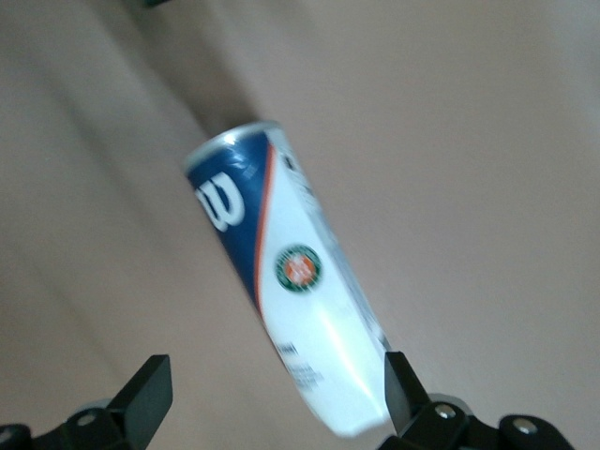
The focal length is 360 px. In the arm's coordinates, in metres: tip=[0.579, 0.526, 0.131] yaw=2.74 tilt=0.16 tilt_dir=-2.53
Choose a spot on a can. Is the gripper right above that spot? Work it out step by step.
Can: pixel (281, 320)
Spot straight below the gripper: (275, 324)
Error right in the picture ≈ 0.003 m
Error up in the picture ≈ 0.002 m
Picture right, in the arm's axes = (cos(yaw), sin(yaw)) = (cos(2.74), sin(2.74)) = (-0.920, 0.391)
Picture up, in the arm's axes = (-sin(yaw), cos(yaw)) = (-0.391, -0.920)
Move = error right × picture right + error up × picture up = 0.003 × (-0.920, 0.391) + 0.002 × (-0.391, -0.920) = (-0.004, -0.001) m
New position = tip + move = (0.579, 0.526) + (-0.004, -0.001) = (0.575, 0.525) m
Length of the move = √((-0.004)² + (-0.001)²) = 0.004 m
Lined up (within 0.02 m)? 0.004 < 0.02, so yes
